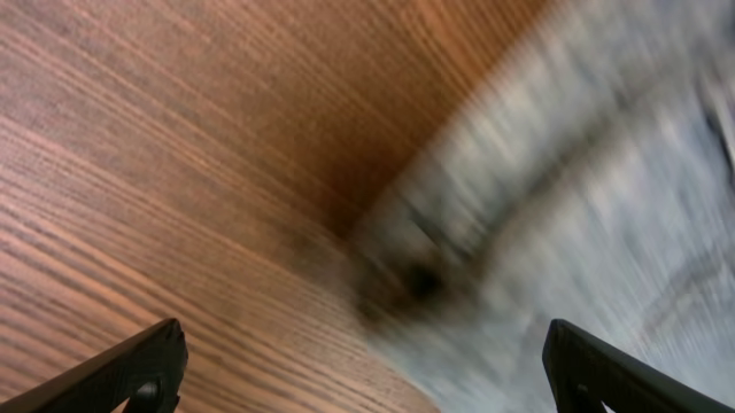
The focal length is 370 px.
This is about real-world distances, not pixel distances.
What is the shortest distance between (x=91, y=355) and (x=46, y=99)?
8.9 centimetres

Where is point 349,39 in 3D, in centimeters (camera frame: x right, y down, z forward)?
(-0.6, -5.3, 11.8)

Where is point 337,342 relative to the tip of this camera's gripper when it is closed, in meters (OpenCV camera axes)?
(-0.013, 0.025, 0.065)

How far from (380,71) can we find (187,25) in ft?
0.19

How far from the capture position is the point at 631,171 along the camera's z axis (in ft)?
0.56

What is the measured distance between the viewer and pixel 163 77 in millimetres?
108

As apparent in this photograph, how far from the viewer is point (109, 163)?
112 millimetres

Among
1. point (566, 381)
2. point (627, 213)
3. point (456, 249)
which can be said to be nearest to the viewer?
point (566, 381)

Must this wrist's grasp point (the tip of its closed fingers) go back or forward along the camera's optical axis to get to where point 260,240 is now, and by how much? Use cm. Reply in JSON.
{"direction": "forward", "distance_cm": 3.9}

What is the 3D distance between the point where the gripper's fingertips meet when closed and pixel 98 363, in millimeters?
56

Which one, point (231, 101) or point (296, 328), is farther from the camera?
point (296, 328)

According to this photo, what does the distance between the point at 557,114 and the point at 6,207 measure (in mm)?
191

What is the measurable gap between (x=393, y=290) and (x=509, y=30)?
0.358ft

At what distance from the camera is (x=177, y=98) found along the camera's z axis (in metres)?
0.11

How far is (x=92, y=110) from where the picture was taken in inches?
4.19

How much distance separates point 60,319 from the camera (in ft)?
0.41

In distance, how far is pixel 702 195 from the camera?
0.19 metres

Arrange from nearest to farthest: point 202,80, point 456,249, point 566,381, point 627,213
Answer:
point 566,381
point 202,80
point 456,249
point 627,213

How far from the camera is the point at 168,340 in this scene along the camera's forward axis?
87 mm

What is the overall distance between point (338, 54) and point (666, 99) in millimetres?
146

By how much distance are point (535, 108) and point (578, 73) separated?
0.02 m

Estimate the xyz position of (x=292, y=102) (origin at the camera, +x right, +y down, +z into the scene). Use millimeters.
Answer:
(-25, -34, 120)

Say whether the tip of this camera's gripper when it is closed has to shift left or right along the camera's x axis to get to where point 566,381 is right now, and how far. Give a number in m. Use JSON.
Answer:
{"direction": "right", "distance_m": 0.047}

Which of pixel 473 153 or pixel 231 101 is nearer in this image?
pixel 231 101

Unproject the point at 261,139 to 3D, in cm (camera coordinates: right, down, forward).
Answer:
(-3.5, -2.2, 12.2)

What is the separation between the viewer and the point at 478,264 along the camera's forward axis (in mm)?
166
